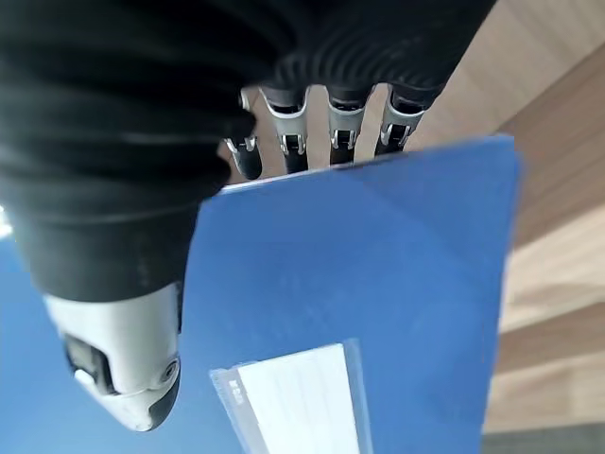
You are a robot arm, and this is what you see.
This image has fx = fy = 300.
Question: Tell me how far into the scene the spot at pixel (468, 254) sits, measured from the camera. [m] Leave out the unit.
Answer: 0.121

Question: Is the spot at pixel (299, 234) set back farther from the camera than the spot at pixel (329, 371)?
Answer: no

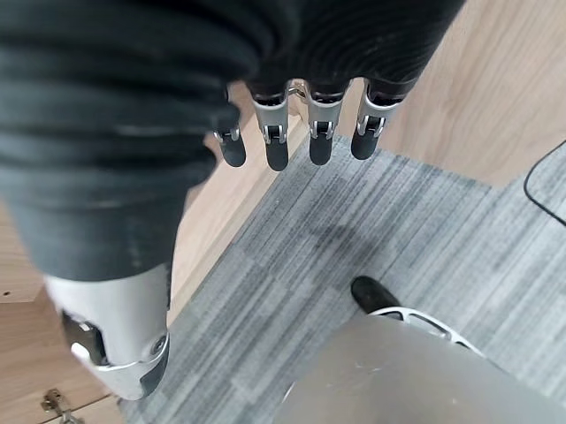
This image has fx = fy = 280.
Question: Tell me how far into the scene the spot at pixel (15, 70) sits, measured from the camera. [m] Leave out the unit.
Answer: 0.035

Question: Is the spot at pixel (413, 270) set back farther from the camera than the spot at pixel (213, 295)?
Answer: no

